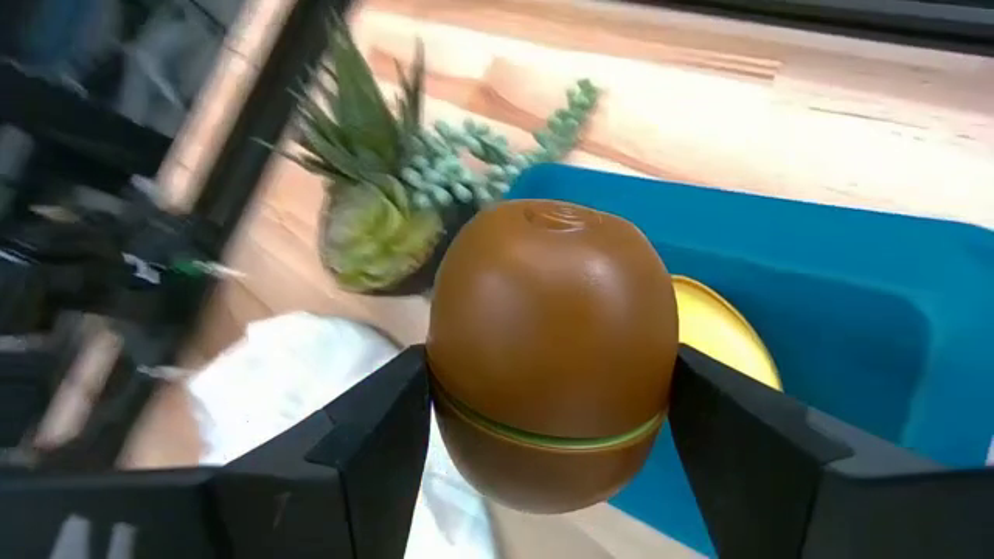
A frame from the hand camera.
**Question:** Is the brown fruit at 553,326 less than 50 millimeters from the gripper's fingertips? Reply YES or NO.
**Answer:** YES

